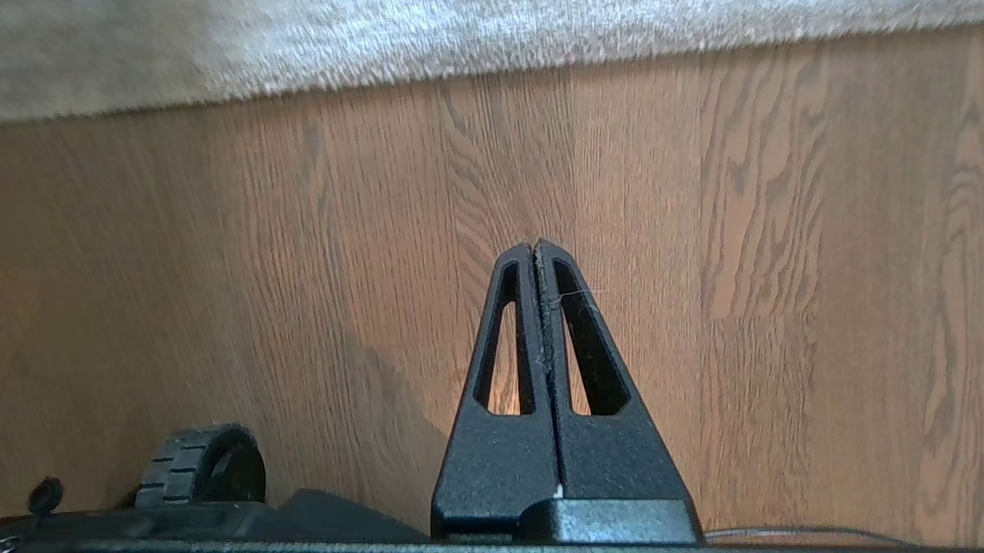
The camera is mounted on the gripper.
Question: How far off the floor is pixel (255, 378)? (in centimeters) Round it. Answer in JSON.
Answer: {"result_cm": 0}

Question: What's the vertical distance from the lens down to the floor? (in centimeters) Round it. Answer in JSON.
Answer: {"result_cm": 51}

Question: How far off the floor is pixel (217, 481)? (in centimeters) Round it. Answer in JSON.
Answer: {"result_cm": 9}

